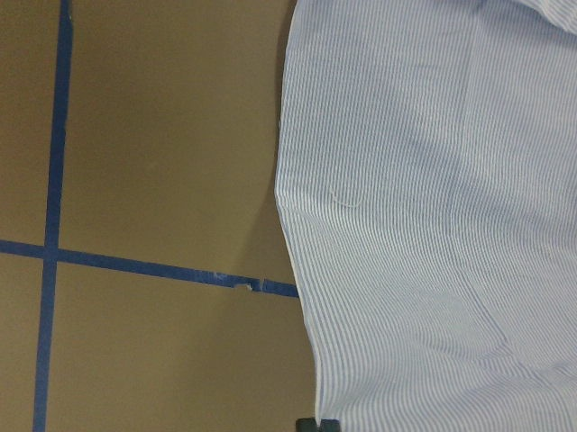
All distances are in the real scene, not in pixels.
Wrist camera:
need distance the point at (67, 229) to the point at (379, 382)
23.6 cm.
i need the depth for the point at (379, 382)
21.3 cm.
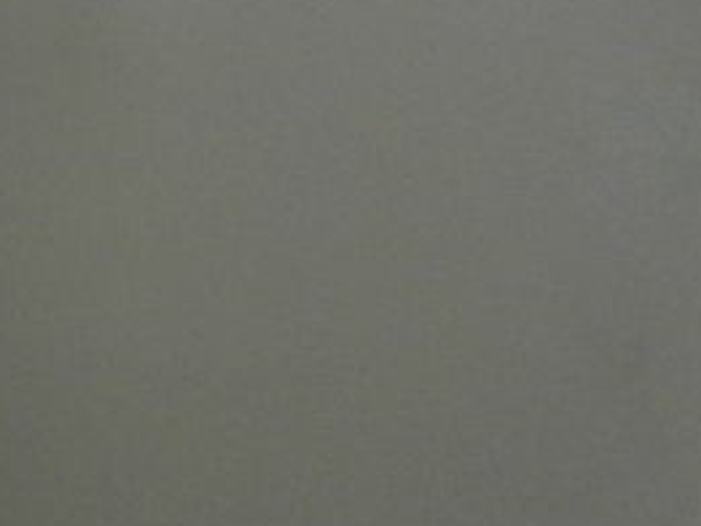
need distance the point at (25, 371) to the point at (226, 95)
10.1 cm.
i need the depth for the point at (226, 95)
37.4 cm.
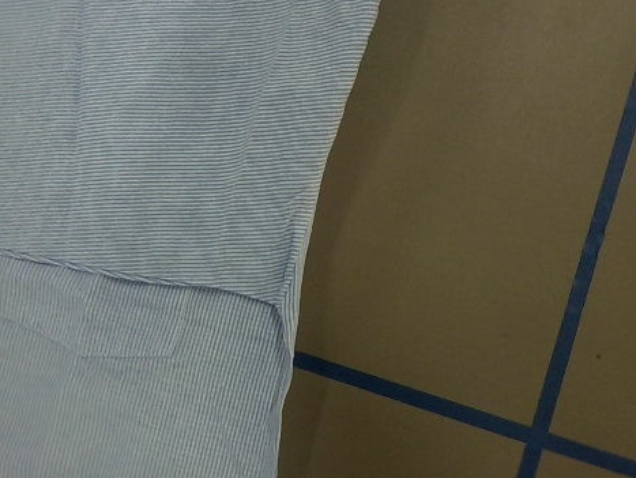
need distance the point at (632, 309) to the point at (428, 203)
13.5 cm.
i need the depth for the point at (266, 15)
39.2 cm.
